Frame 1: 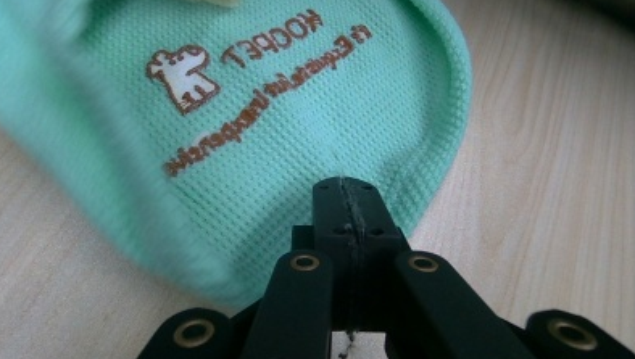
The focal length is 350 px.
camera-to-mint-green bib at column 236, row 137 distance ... 10 centimeters
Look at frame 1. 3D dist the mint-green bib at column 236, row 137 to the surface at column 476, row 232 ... 9 centimeters
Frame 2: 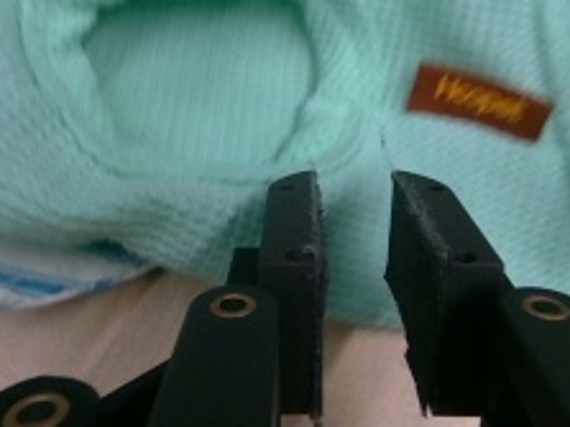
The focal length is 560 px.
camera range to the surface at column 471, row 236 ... 8 centimeters
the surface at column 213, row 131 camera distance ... 11 centimeters
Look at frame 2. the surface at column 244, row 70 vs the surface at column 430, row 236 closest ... The surface at column 430, row 236
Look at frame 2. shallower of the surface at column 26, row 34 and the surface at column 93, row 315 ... The surface at column 26, row 34
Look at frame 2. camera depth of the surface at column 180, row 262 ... 10 centimeters
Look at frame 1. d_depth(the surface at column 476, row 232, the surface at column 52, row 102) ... 4 centimeters
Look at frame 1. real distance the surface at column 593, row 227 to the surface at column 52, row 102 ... 19 centimeters
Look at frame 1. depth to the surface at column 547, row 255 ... 13 centimeters
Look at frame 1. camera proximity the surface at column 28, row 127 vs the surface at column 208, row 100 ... The surface at column 28, row 127
